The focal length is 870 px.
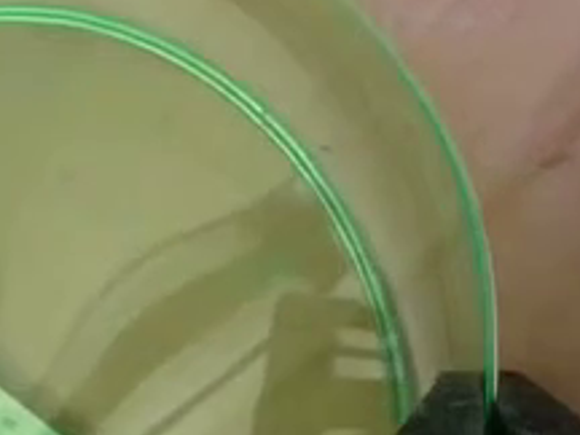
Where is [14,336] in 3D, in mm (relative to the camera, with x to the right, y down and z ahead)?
(-43, 19, 142)

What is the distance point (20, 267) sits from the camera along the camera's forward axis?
0.14m

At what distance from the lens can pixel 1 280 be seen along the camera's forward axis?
0.467 ft

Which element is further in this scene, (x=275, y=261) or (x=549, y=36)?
(x=275, y=261)

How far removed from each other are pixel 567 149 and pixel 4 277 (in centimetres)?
8.9

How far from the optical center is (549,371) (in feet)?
0.34

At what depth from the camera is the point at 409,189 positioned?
113 mm

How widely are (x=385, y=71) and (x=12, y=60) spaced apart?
6.0 cm

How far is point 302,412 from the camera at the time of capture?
12.3 cm

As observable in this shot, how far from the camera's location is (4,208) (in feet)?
0.46

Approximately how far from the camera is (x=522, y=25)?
0.336 feet

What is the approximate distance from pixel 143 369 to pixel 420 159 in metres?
0.05

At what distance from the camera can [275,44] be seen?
0.12m

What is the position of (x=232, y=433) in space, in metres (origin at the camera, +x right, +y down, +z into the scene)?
(-0.008, 0.032, 0.127)

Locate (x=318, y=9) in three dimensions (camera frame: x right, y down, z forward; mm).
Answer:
(4, -27, 115)

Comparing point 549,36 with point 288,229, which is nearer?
point 549,36

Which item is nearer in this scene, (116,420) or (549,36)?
(549,36)

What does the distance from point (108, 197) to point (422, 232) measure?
0.05 metres

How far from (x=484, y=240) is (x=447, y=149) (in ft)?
0.04

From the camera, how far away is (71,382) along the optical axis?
0.14 meters
